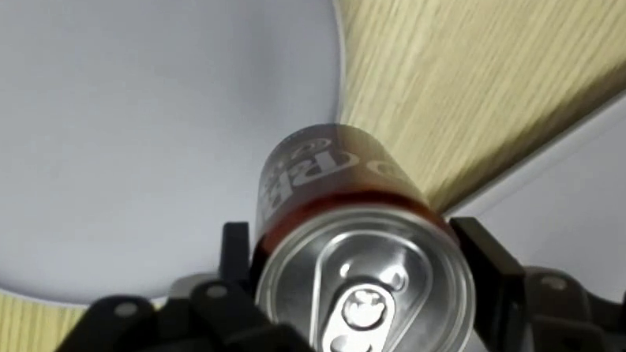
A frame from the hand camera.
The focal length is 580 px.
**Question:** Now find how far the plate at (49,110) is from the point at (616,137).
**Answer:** ~29.0 cm

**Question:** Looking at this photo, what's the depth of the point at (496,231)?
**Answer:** ~33.8 cm

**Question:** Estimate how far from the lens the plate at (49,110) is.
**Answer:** ~28.2 cm

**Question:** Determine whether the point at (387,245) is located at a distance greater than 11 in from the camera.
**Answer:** No

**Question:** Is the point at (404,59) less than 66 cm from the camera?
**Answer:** Yes

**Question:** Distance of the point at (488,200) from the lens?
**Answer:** ~31.2 cm

